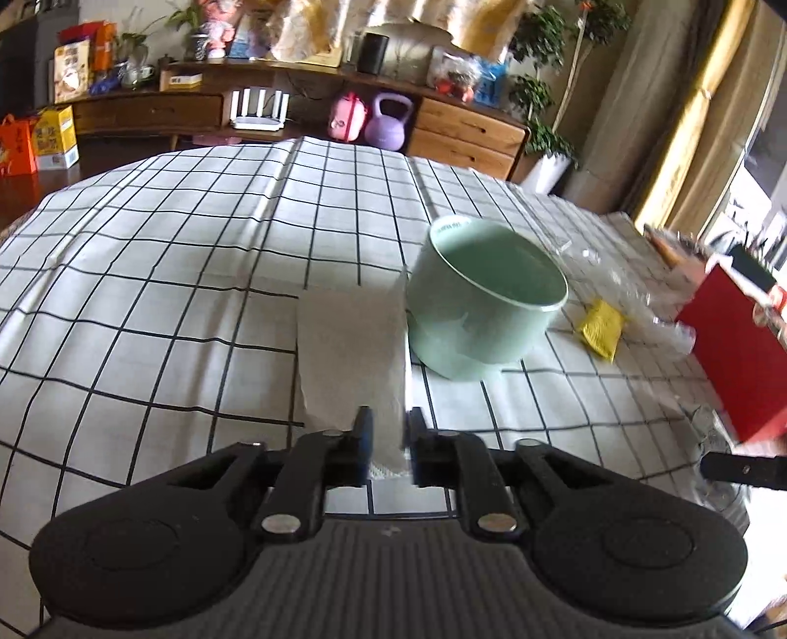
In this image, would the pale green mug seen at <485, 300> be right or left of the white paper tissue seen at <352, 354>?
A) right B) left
A
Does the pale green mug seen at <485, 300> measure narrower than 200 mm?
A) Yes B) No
A
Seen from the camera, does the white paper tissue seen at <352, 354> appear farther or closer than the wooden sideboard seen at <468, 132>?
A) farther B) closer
B
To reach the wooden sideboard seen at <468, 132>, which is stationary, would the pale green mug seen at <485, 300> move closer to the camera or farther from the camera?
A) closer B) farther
B
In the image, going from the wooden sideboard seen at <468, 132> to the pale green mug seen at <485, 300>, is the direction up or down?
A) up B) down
B
